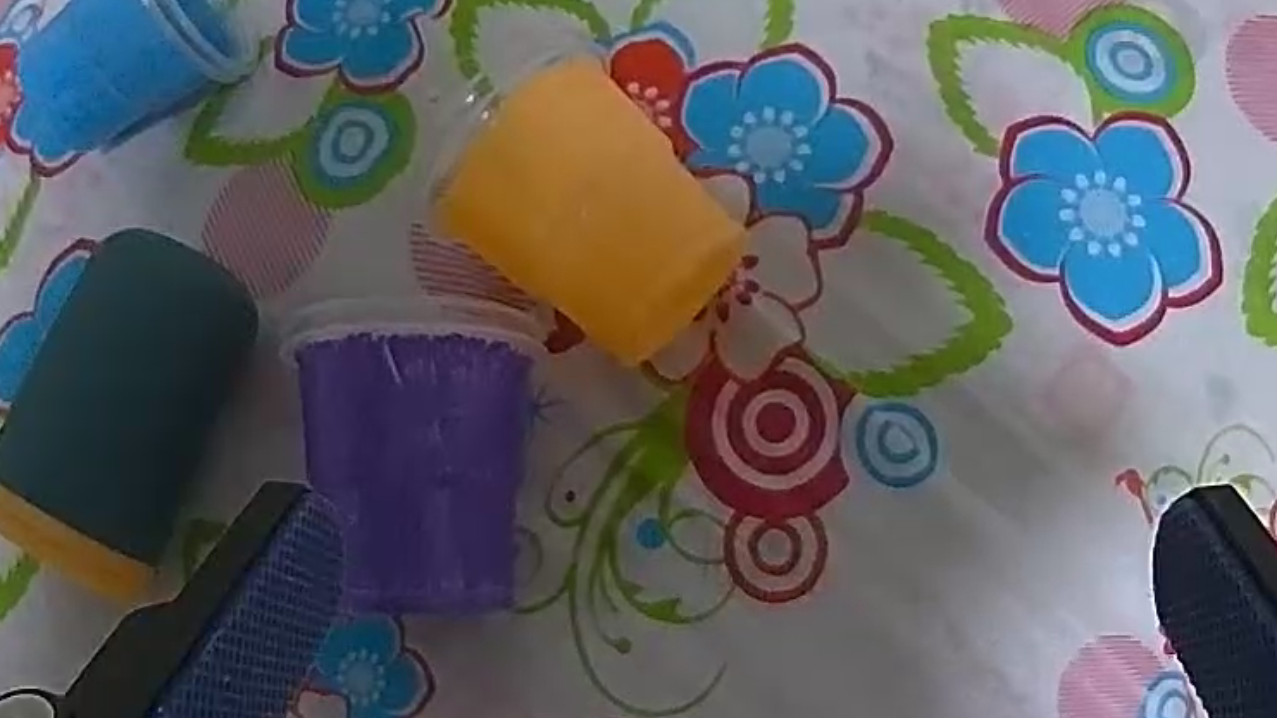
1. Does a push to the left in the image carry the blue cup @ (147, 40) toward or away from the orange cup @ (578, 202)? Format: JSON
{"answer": "away from"}
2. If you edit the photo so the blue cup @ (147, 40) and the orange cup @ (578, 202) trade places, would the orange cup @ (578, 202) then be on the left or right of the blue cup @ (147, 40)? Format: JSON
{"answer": "left"}
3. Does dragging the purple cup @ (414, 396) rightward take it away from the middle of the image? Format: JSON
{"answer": "no"}
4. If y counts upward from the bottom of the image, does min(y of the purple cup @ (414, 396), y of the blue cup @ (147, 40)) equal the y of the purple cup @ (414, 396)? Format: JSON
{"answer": "yes"}
